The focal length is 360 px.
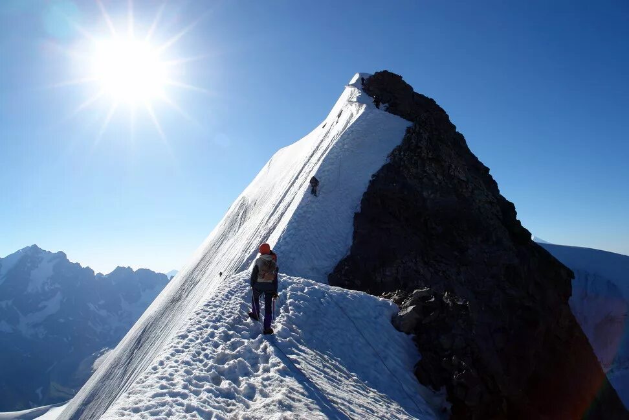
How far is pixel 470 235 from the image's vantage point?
19656 millimetres

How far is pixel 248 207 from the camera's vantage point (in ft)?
122

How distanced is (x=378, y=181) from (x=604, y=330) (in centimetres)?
5729

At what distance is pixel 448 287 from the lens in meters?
16.8

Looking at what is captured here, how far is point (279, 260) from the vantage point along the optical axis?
16.3 metres

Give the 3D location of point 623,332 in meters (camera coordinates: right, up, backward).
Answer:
(46.53, -18.37, -53.53)

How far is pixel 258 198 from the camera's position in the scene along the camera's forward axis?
36000 millimetres

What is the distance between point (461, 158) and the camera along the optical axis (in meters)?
27.4

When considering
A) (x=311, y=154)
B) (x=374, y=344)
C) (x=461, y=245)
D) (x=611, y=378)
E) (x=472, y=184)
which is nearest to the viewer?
(x=374, y=344)

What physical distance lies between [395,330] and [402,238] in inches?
309

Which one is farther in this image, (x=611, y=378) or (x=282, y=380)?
(x=611, y=378)

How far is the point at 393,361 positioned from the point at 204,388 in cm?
568

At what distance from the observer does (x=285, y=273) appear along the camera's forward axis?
586 inches

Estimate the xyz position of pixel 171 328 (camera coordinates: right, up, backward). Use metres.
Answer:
(-8.66, -7.17, -21.47)

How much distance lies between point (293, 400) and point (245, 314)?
408 centimetres

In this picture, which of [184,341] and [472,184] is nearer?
[184,341]

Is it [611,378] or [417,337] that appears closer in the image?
[417,337]

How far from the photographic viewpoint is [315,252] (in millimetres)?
17578

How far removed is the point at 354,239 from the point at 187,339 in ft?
36.3

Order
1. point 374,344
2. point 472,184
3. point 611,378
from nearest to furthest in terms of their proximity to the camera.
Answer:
point 374,344 < point 472,184 < point 611,378

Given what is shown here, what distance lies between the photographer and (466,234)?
1964 centimetres

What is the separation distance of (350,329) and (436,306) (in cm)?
297

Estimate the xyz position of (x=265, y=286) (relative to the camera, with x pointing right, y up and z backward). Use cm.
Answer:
(-132, -205, -958)
